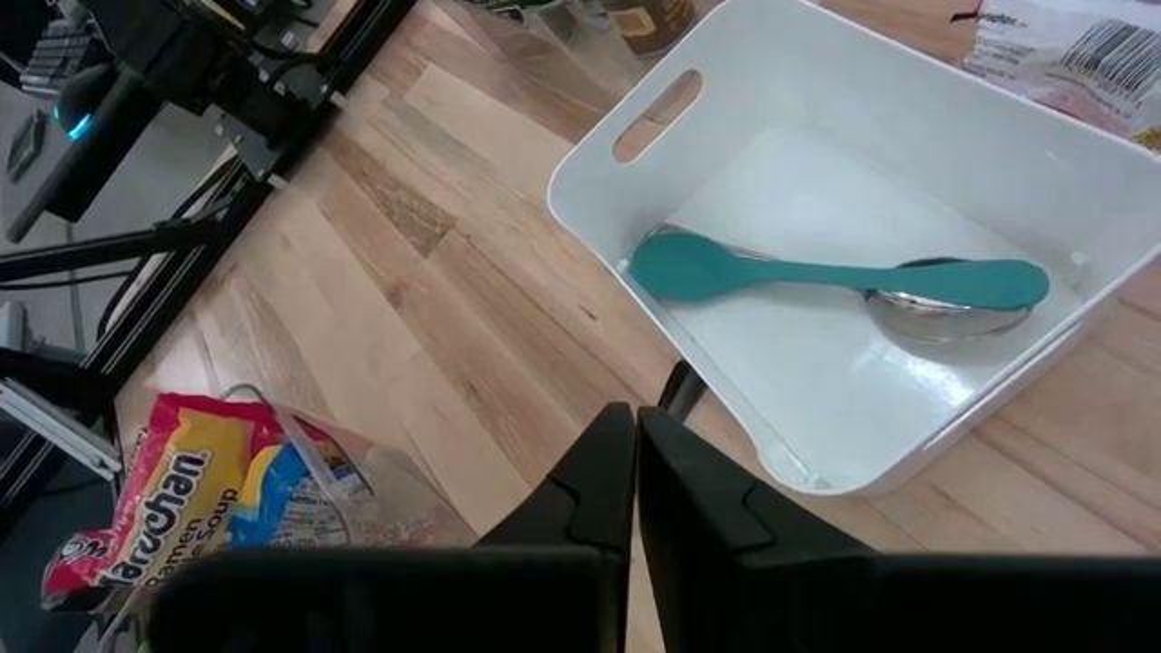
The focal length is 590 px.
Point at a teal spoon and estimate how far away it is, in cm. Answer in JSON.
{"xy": [686, 269], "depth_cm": 30.4}
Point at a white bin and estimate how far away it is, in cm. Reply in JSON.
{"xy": [844, 155], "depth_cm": 29.6}
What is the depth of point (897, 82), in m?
0.232
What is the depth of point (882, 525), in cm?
23.3
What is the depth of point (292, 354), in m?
0.495
